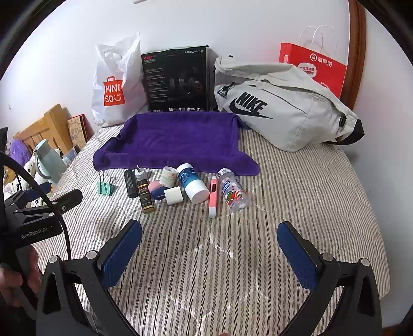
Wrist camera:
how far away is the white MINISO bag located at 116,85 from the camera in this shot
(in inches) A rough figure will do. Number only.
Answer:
15
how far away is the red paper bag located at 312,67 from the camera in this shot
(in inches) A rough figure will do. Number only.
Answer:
13
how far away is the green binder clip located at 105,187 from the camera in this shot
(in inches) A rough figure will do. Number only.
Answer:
12
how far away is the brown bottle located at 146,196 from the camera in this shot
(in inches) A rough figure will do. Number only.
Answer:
11
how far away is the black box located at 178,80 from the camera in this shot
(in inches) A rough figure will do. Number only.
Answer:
17
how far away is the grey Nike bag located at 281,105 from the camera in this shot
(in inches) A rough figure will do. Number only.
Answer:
12
